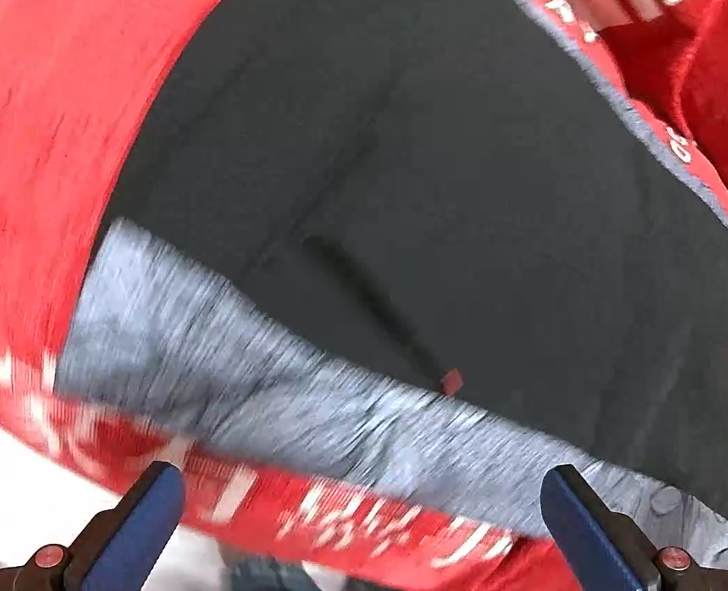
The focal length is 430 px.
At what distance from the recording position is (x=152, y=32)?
0.412 feet

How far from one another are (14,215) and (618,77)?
487 millimetres

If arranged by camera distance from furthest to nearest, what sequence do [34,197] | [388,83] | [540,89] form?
[540,89]
[388,83]
[34,197]

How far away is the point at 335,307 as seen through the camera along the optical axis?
0.13 metres

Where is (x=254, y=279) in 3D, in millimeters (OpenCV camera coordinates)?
(-33, -5, 125)

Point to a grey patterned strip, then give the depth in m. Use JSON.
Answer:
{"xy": [286, 382], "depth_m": 0.127}

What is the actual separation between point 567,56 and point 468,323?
232 millimetres

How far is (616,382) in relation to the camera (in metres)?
0.19

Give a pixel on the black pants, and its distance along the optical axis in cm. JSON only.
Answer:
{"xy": [461, 161], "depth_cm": 16.0}

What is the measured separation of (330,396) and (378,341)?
0.02m

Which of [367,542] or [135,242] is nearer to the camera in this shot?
[135,242]

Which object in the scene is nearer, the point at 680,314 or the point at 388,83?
the point at 388,83

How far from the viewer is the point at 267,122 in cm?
12.9

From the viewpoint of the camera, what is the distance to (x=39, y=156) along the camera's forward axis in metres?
0.11

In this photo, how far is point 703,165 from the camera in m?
0.38

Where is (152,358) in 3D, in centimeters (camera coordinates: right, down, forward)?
(-6.2, 1.7, 11.4)

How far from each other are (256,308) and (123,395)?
4.9 cm

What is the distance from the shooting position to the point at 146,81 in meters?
0.12

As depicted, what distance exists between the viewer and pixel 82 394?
0.11 metres
